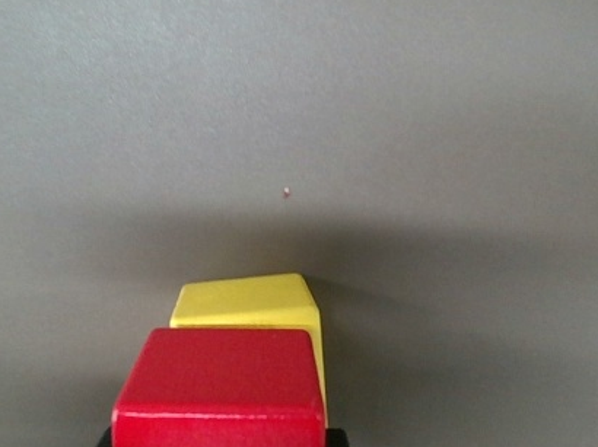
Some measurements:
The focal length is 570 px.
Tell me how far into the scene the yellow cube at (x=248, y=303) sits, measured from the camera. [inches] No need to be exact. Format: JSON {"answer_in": 8}
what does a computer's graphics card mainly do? it mainly handles rendering images and video for the display.
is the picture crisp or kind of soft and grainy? it's a bit soft and grainy.
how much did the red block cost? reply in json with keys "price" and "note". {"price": null, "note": "can't tell the price from a photo"}
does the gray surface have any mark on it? yes, there's a tiny reddish speck on it.
